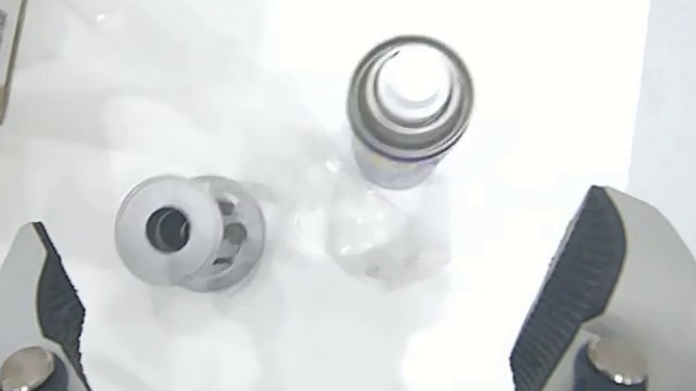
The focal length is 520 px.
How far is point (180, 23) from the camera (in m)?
0.29
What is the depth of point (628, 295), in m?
0.08
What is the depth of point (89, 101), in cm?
28.8
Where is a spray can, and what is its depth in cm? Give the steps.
Pixel: (413, 89)
Edge pixels: (350, 120), (473, 101)
Size in the image = √((473 - 350)² + (120 - 101)²) = 124 px
Physical size ≈ 4.3 cm
Depth = focal length × physical size / size in the image = 520 × 4.3 / 124 = 18.0 cm
